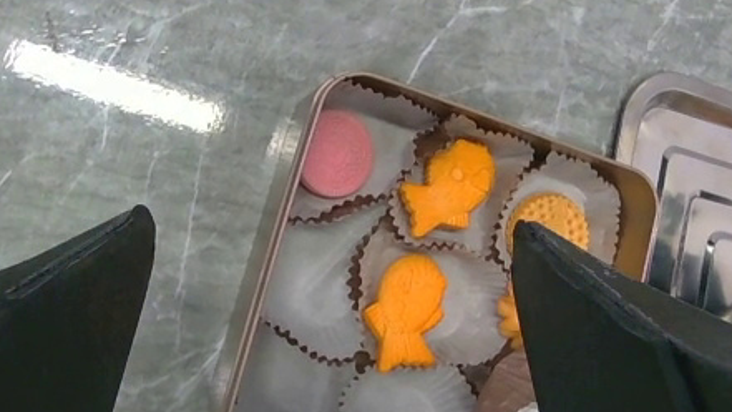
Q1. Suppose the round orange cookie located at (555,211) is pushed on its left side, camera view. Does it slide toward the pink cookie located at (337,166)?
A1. no

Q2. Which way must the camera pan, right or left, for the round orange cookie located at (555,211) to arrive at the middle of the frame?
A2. right

